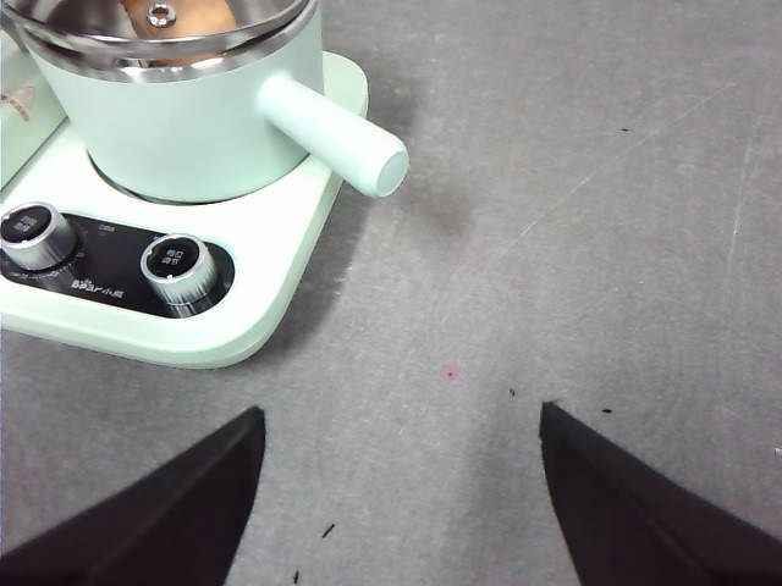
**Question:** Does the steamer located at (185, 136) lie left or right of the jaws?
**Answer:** left

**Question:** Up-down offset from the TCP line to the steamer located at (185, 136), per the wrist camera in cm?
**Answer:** up: 4.3

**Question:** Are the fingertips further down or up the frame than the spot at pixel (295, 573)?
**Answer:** up

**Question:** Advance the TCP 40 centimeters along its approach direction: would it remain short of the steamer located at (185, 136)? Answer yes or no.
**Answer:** no

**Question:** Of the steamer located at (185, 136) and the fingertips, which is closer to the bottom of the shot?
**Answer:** the fingertips

